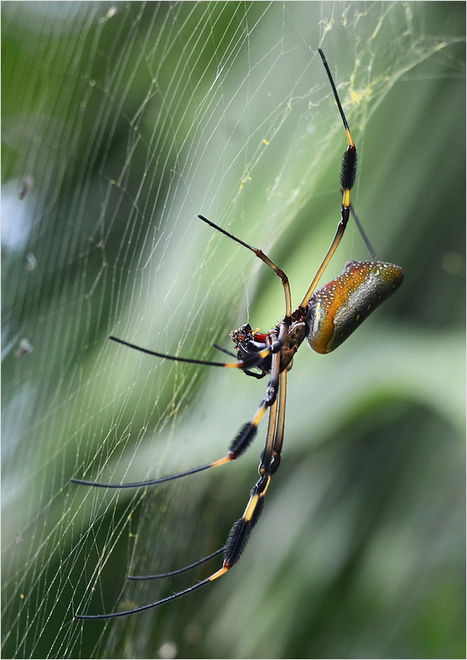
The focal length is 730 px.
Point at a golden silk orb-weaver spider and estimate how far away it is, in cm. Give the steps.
Location: (275, 359)
Opposite edges: (143, 610), (356, 151)
Size in the image = √((356 - 143)² + (610 - 151)²) = 506 px
Actual size ≈ 9.2 cm
Depth = focal length · actual size / size in the image = 730 · 9.2 / 506 = 13.3 cm
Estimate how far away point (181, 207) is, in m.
0.14
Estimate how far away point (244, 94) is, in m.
0.14
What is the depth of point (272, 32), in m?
0.14
